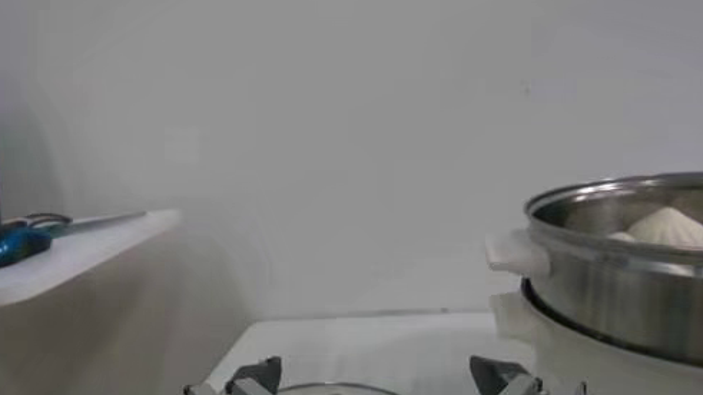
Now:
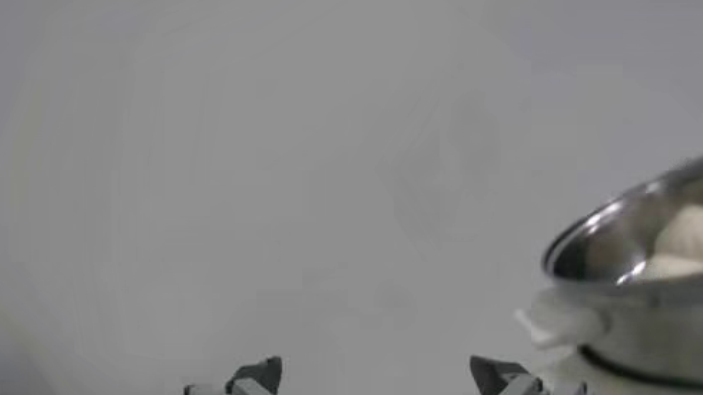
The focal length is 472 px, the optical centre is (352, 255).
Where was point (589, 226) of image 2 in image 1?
[579, 194]
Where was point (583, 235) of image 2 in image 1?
[571, 199]
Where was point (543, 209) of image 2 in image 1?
[552, 171]
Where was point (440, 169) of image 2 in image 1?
[477, 95]
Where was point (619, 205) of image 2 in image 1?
[614, 186]
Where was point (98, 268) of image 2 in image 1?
[126, 61]
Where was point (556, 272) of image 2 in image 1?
[534, 215]
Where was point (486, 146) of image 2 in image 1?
[528, 91]
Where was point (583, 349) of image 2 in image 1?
[526, 283]
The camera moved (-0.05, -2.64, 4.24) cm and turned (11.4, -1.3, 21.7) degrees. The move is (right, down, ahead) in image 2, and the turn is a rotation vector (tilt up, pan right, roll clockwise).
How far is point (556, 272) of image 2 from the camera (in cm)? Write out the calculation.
In image 1: (534, 215)
Lens distortion: small
With the camera's turn undone = (534, 215) rotated by (-11.4, 1.3, -21.7) degrees = (534, 240)
Parallax in y = 240 - 272 = -32 px
Pixels from centre = 240 - 255 = -15 px
Depth = (focal length · move down - pixels from centre · move ahead) / parallax = (472 · (-2.64) - (-15) · 4.24) / (-32) = (-1246.08 - (-63.6)) / (-32) = -1182.48 / (-32) = 37.0 cm
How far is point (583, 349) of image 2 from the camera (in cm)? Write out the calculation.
In image 1: (526, 283)
Lens distortion: small
With the camera's turn undone = (526, 283) rotated by (-11.4, 1.3, -21.7) degrees = (557, 307)
Parallax in y = 307 - 349 = -42 px
Pixels from centre = 307 - 255 = 52 px
Depth = (focal length · move down - pixels from centre · move ahead) / parallax = (472 · (-2.64) - 52 · 4.24) / (-42) = (-1246.08 - 220.48) / (-42) = -1466.56 / (-42) = 34.9 cm
